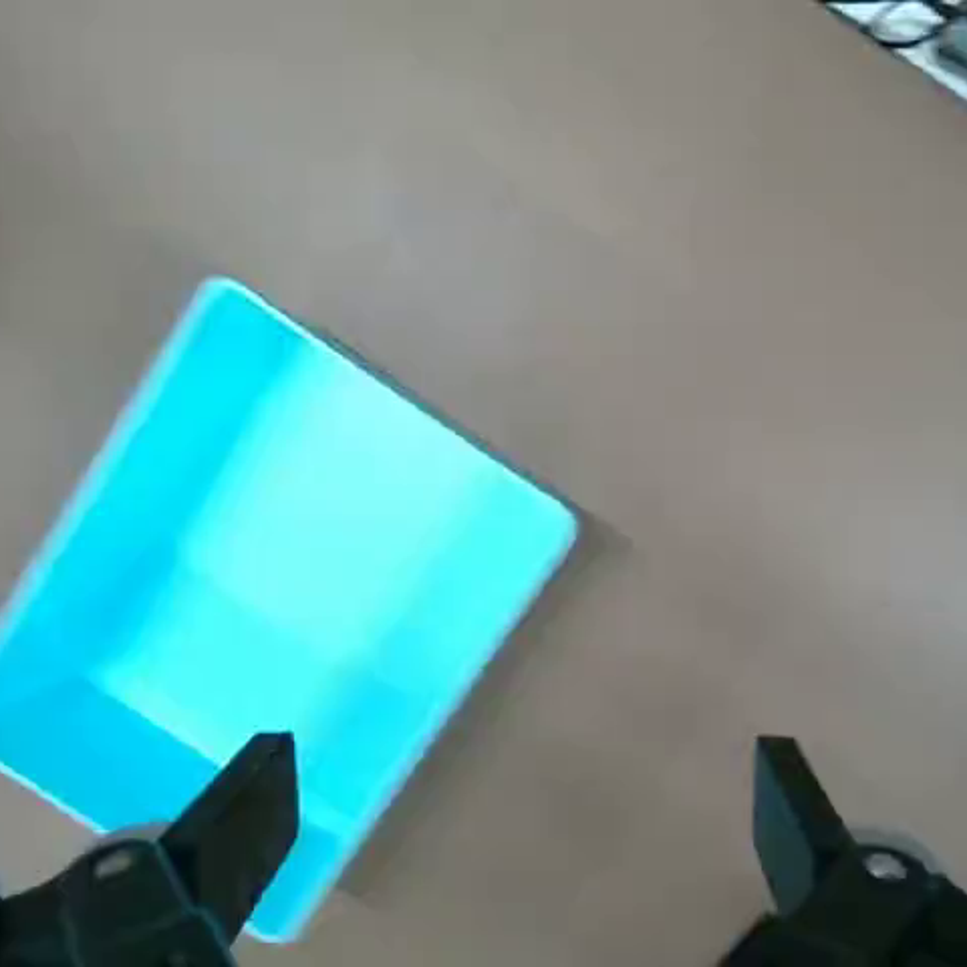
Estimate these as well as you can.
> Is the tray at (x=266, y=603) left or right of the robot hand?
left
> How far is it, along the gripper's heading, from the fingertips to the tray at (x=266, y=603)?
0.380 metres
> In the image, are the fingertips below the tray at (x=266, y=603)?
yes
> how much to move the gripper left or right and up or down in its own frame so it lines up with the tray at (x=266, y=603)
0.212 metres left and 0.075 metres down
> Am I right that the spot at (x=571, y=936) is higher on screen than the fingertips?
no
